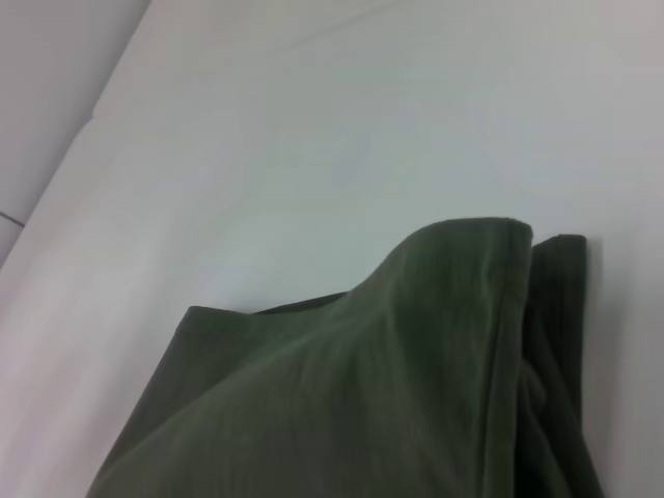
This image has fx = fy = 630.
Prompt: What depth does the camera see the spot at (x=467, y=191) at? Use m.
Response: 0.313 m

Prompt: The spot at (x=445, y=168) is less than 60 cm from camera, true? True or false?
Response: True

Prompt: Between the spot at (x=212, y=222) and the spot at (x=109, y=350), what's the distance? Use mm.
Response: 128 mm

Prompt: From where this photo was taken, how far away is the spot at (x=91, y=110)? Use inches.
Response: 34.4 in

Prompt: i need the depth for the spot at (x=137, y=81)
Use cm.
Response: 77.9 cm

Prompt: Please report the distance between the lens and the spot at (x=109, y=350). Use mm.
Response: 490 mm

